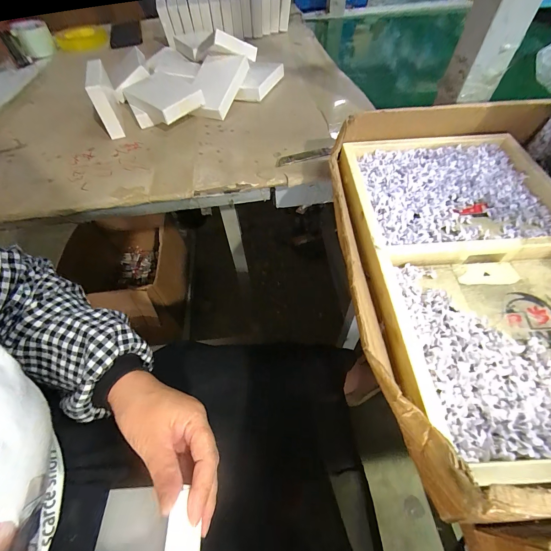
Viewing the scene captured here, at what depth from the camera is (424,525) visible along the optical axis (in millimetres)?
715

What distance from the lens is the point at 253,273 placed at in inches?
48.09

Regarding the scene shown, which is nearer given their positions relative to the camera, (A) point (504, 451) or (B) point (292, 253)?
(A) point (504, 451)

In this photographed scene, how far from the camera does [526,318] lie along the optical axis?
8.78 inches

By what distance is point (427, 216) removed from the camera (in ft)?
0.92

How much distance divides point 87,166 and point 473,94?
0.49m

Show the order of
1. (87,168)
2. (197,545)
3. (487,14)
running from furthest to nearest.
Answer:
(87,168)
(487,14)
(197,545)

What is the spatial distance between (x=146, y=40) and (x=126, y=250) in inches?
27.32

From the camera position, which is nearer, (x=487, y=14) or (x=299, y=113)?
(x=487, y=14)

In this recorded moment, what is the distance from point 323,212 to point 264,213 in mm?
262

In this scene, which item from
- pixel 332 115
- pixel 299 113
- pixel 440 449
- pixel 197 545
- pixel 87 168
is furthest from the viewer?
pixel 332 115

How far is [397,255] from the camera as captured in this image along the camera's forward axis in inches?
9.51

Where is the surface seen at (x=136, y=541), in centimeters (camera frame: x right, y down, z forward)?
(-11.0, 21.0, 22.4)

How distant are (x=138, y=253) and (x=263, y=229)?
21.32 inches

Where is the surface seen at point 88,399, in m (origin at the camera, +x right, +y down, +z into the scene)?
(-0.164, 0.108, 0.247)

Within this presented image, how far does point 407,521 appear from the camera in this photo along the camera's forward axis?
72.5cm

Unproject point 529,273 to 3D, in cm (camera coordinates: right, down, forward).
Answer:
(21.9, -0.1, 24.4)

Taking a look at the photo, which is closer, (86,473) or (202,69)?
(86,473)

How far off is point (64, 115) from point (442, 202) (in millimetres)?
602

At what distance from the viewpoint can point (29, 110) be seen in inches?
20.07

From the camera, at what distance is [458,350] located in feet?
0.67

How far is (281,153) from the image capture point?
0.39 meters

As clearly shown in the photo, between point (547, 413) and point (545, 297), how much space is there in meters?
0.10
